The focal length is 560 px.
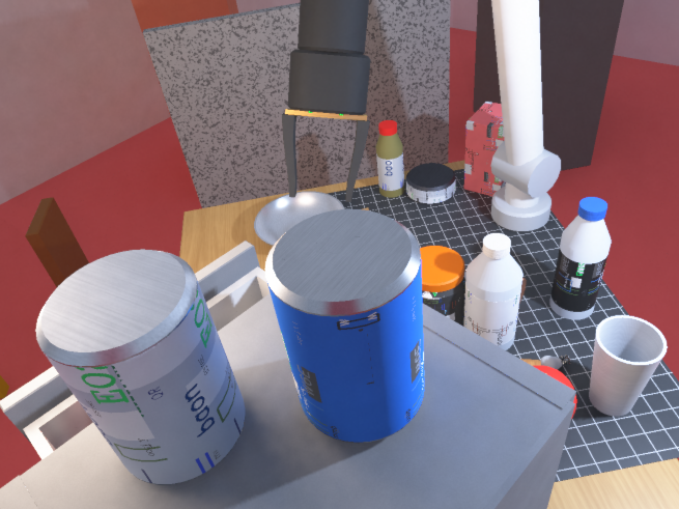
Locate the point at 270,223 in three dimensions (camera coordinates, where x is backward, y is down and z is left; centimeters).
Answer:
(-95.5, -5.3, 11.8)

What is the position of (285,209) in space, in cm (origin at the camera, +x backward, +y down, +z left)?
(-97.6, -7.7, 9.4)

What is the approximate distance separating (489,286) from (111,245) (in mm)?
2194

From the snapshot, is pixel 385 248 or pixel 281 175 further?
pixel 281 175

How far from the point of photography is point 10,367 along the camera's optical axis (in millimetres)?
2005

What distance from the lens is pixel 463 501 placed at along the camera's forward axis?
0.28 meters

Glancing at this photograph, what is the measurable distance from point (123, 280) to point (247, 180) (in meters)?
1.01

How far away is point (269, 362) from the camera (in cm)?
36.0

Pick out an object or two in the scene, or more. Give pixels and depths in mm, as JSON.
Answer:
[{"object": "cup", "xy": [618, 374], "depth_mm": 578}, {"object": "bottle", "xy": [390, 160], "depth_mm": 945}, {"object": "can", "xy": [145, 363], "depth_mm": 241}]

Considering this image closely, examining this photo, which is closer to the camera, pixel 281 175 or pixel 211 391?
pixel 211 391

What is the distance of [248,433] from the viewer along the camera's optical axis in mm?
323

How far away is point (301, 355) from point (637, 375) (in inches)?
17.48

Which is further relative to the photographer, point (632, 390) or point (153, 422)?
point (632, 390)

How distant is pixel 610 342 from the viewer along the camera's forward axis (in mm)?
624

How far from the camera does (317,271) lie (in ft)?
0.84

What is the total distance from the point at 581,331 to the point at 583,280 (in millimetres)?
75

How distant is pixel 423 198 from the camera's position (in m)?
0.96

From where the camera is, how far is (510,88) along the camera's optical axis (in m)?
0.74
